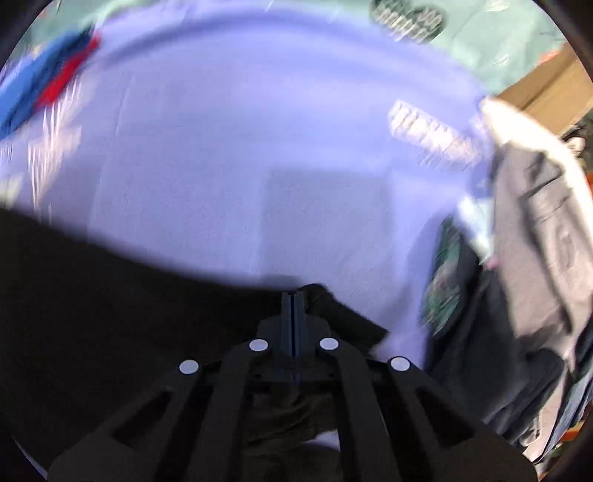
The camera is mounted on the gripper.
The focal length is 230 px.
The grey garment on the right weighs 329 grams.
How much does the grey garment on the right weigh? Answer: 329 grams
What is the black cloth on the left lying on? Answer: The black cloth is lying on a blue-purple printed sheet.
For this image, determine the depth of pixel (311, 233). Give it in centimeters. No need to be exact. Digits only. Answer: 13
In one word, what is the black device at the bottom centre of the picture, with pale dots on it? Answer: Gripper
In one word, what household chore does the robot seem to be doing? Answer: Folding
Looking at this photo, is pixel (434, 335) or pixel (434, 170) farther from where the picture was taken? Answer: pixel (434, 170)
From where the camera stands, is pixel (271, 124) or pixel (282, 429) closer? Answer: pixel (282, 429)
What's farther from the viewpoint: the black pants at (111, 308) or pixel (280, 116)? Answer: pixel (280, 116)
